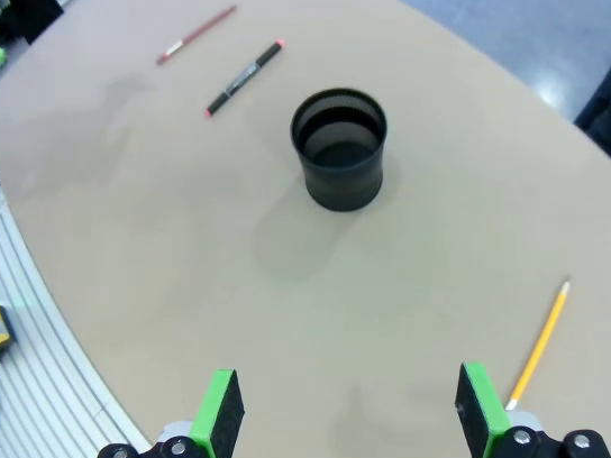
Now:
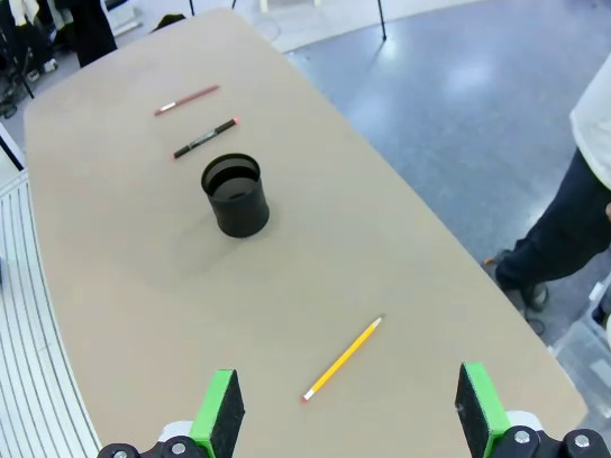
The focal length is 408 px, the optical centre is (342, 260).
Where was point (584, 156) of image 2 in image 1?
out of view
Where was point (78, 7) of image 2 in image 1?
out of view
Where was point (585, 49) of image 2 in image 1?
out of view
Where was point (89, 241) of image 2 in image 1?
[122, 268]
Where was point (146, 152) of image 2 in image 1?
[162, 116]
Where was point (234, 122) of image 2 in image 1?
[279, 46]
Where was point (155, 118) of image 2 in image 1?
[160, 67]
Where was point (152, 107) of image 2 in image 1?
[152, 54]
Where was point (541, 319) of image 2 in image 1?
hidden
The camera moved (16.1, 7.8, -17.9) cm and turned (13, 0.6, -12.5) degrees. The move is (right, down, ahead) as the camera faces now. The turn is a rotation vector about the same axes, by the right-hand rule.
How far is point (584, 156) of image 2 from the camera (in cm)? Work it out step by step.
In image 1: out of view, so can't triangulate
Estimated depth ≈ 86.0 cm
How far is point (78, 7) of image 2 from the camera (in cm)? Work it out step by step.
In image 1: out of view, so can't triangulate
Estimated depth ≈ 133.5 cm
